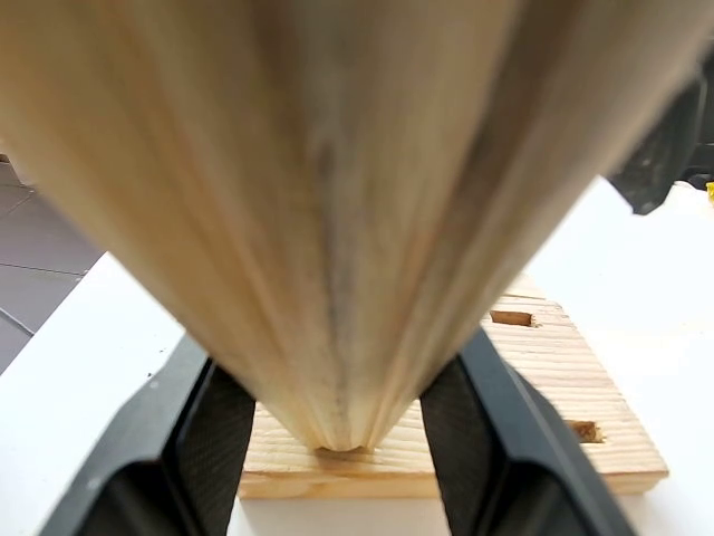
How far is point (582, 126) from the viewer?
35 millimetres

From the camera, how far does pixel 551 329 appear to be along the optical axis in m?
0.181

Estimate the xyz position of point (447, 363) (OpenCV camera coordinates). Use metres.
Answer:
(0.019, 0.015, 0.067)

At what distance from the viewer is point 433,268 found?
0.150ft

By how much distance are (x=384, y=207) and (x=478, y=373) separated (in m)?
0.038

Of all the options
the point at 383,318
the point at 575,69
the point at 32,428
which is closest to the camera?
the point at 575,69

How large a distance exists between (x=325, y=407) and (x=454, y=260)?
46 millimetres

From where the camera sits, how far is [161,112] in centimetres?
3.2

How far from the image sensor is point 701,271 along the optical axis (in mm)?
329

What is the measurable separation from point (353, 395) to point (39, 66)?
0.065m

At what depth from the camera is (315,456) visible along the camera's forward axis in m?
0.124

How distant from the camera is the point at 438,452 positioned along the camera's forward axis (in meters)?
0.071

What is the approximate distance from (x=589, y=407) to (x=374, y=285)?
16.1 centimetres

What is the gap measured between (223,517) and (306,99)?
0.076 m

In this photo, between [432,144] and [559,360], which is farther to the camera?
[559,360]

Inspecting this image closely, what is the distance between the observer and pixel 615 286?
11.64 inches

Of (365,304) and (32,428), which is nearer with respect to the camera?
(365,304)

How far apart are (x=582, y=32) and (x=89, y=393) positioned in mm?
232

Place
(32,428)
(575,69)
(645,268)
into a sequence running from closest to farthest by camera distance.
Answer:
(575,69), (32,428), (645,268)

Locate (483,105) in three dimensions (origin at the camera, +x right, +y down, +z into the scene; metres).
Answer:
(0.013, -0.017, 0.032)

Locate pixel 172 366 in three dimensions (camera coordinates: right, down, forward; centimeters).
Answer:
(-3.3, 1.5, 6.3)

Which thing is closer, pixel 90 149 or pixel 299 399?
pixel 90 149

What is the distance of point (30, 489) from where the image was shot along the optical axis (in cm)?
14.5
